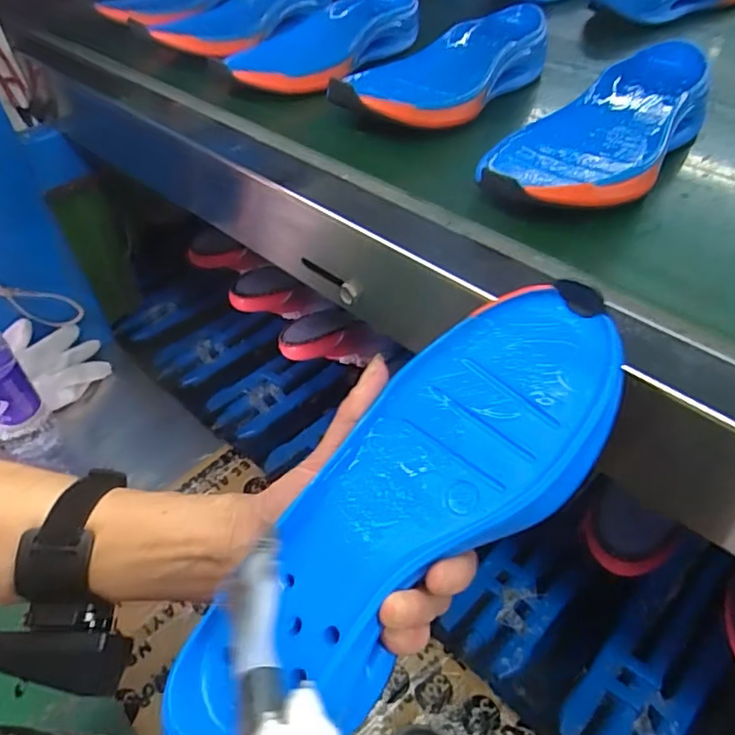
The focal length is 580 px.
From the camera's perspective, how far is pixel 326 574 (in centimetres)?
26.2

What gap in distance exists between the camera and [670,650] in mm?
557

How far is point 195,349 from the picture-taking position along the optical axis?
880 mm

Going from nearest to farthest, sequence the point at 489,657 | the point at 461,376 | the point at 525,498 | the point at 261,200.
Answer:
the point at 525,498
the point at 461,376
the point at 261,200
the point at 489,657

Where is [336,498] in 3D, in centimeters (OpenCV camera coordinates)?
(-1.5, 6.2, 27.5)

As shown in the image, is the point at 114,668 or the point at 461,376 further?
the point at 114,668

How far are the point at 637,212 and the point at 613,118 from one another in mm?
90

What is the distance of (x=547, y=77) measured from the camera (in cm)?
53.2

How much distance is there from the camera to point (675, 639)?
22.02 inches

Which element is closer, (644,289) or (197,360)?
(644,289)

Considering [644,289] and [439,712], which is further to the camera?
[439,712]

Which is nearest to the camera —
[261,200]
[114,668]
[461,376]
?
[461,376]

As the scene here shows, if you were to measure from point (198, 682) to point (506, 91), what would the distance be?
488mm

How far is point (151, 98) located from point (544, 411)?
482 millimetres

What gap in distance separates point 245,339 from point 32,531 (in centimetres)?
60.5

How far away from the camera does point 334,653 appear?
239 millimetres

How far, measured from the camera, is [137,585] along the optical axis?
30.6 centimetres

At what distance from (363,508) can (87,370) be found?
0.64 metres

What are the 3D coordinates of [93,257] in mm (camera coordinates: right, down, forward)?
(-403, -162, 853)

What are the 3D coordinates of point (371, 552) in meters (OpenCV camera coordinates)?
(0.002, 0.082, 0.257)

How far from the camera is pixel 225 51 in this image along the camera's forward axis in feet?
1.81

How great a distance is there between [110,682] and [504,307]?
28.2 centimetres

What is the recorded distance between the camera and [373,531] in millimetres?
262
